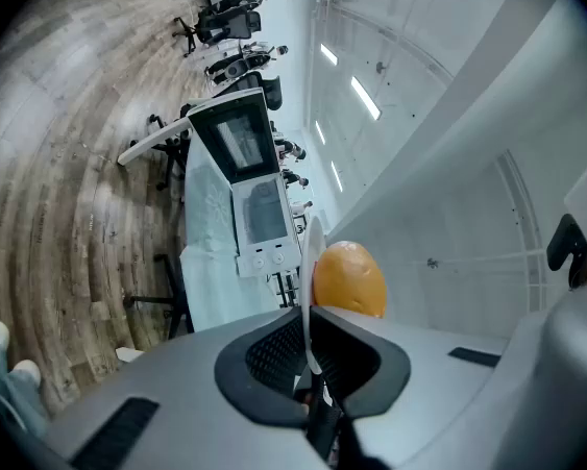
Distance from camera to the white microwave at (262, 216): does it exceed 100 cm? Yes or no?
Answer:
No
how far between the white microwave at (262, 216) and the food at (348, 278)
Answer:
Approx. 59.3 cm
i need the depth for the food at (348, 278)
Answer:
Approx. 11.2 cm
